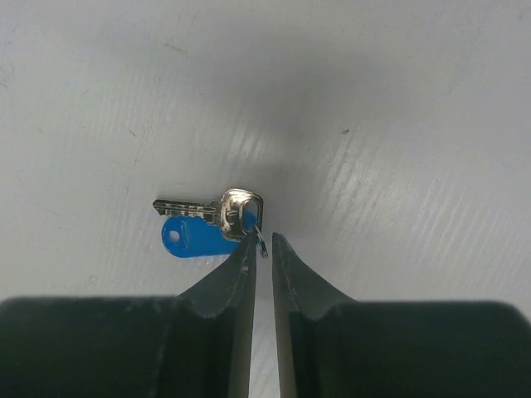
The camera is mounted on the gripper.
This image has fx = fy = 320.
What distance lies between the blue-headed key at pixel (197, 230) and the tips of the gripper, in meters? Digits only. 0.032
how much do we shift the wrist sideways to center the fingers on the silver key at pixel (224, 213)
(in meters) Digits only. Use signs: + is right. -0.018
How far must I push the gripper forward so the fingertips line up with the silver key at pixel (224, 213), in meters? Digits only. 0.012
